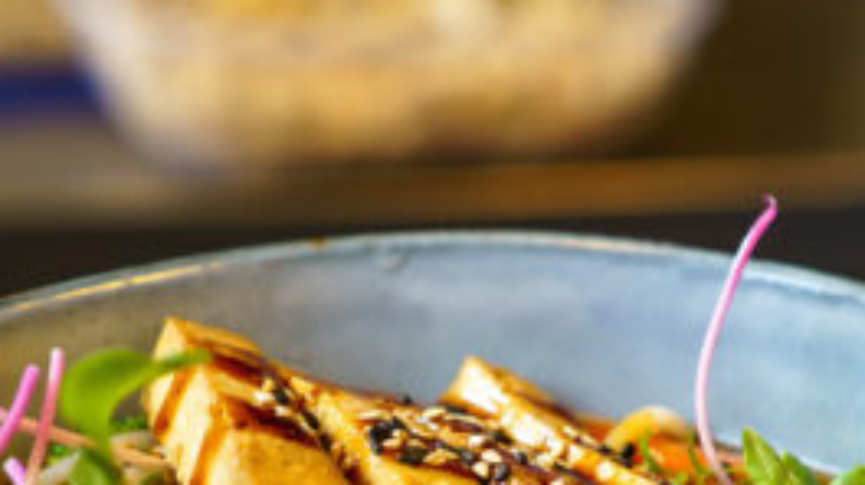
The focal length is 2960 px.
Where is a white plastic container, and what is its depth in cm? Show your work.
Location: (381, 57)
Opposite edges: (80, 37), (709, 24)
Apparent size = √((709 − 80)² + (37 − 24)²) = 629 px
Actual size ≈ 16.7 cm
Depth = focal length × actual size / apparent size = 2960 × 16.7 / 629 = 78.6 cm
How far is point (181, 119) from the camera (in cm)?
78.0
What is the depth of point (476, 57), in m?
0.774
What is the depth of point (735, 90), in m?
0.885
